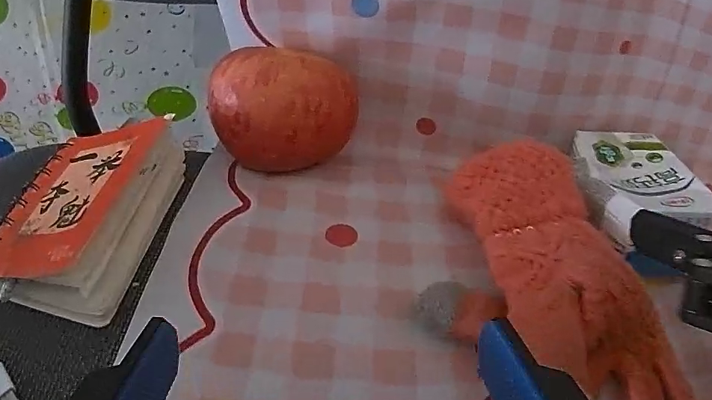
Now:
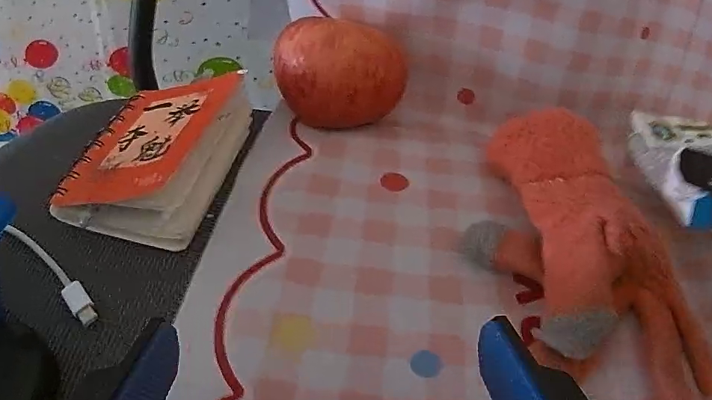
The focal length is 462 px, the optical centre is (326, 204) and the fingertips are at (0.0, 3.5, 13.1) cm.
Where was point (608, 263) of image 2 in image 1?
[584, 331]
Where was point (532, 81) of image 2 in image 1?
[499, 106]
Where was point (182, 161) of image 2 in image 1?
[98, 227]
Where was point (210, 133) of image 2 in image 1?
[131, 191]
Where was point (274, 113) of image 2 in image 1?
[212, 155]
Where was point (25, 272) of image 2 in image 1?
out of view
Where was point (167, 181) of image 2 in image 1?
[78, 254]
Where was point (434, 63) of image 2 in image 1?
[388, 91]
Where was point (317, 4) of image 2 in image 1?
[256, 32]
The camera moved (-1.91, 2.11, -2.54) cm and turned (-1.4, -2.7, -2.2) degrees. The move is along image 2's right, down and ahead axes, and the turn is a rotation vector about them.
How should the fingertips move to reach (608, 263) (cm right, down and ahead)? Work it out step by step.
Match in image 1: (584, 331)
Lens distortion: too large to triangulate
Depth: about 15.7 cm
Right of the camera: about 11.1 cm
Down from the camera: about 2.3 cm
From the fingertips = (right, down, depth) - fingertips = (11.1, 2.3, 15.7) - (0.0, 3.5, 13.1) = (11.1, -1.2, 2.6) cm
Between the fingers? no
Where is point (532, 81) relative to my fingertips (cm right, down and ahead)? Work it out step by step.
Match in image 1: (499, 106)
Lens distortion: too large to triangulate
Depth: about 27.3 cm
Right of the camera: about 13.5 cm
Down from the camera: about -8.1 cm
From the fingertips = (right, down, depth) - fingertips = (13.5, -8.1, 27.3) - (0.0, 3.5, 13.1) = (13.5, -11.6, 14.2) cm
Between the fingers? no
